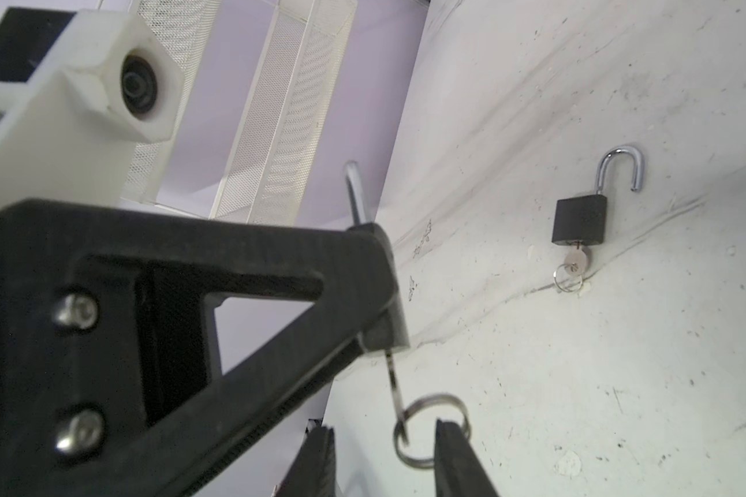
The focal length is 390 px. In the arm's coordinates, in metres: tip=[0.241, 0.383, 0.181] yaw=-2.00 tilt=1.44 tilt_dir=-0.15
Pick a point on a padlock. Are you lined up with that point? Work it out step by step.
Padlock: at (581, 213)
Going straight down, the gripper lands at: (376, 442)
Offset right in the image: about -0.004 m
Offset up in the image: about 0.146 m
Image right, in the arm's axes = (cos(yaw), sin(yaw)) = (cos(-2.00), sin(-2.00)) = (-0.416, -0.909)
Image up, in the arm's axes = (-sin(yaw), cos(yaw)) = (0.909, -0.416)
Move = offset right * image right + offset up * image up = -0.004 * (-0.416, -0.909) + 0.146 * (0.909, -0.416) = (0.134, -0.057) m
New position = tip + move = (0.241, 0.383) + (0.134, -0.057) = (0.375, 0.326) m
Length of the move = sqrt(0.134^2 + (-0.057)^2) = 0.146 m
Lined up (within 0.02 m)? 0.146 >= 0.02, so no
